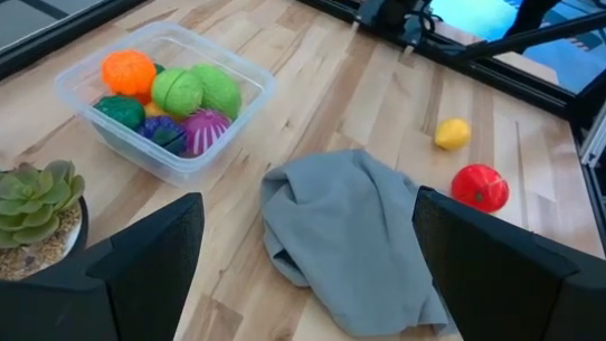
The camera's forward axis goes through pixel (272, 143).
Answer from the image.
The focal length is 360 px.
Could you estimate the x, y, z coordinates of the yellow lemon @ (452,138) relative to the camera? I'd like them in centimetres, and the axes are x right, y down, z forward. -> 23.9, -0.7, 48.1
